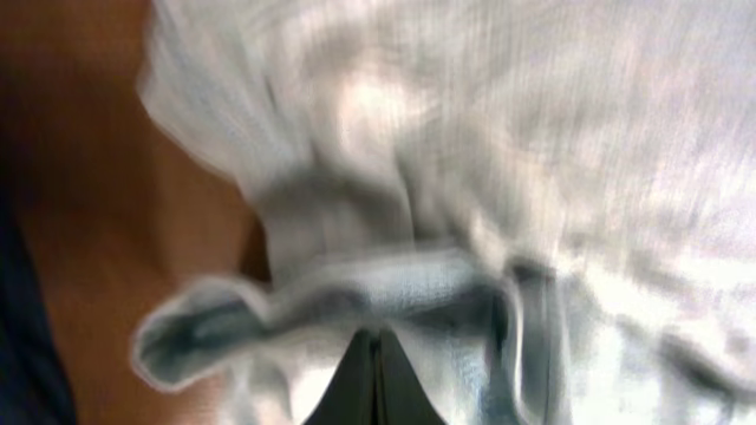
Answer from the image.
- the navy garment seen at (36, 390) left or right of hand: Left
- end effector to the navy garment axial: 2.4 centimeters
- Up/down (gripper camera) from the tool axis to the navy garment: Down
